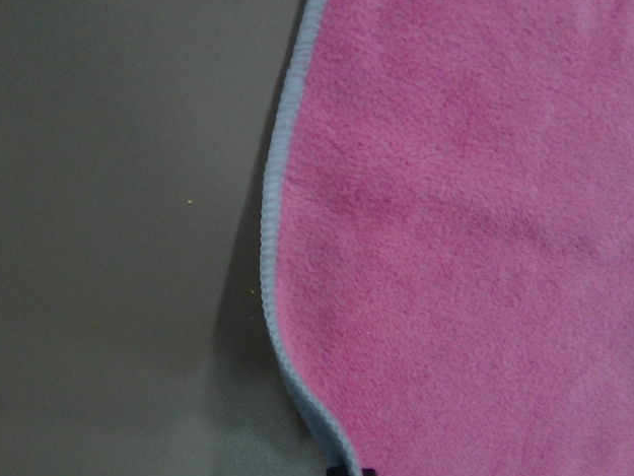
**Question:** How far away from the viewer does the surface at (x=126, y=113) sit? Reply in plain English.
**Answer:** Relative to the camera, the surface at (x=126, y=113) sits at a depth of 14 centimeters.

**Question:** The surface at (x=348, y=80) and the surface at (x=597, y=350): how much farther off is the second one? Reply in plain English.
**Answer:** The extra depth of the surface at (x=597, y=350) over the surface at (x=348, y=80) is 5 centimeters.

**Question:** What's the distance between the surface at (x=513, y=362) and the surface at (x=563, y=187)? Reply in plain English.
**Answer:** The vector from the surface at (x=513, y=362) to the surface at (x=563, y=187) has a length of 7 centimeters.

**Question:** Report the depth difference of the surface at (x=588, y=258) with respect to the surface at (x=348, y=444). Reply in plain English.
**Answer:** In this image, the surface at (x=588, y=258) is behind the surface at (x=348, y=444) by roughly 4 centimeters.

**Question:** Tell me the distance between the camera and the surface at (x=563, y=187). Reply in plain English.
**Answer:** The surface at (x=563, y=187) sits 19 centimeters from the camera.

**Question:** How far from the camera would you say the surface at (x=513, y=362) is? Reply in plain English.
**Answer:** From where the picture was taken, the surface at (x=513, y=362) is about 19 centimeters away.

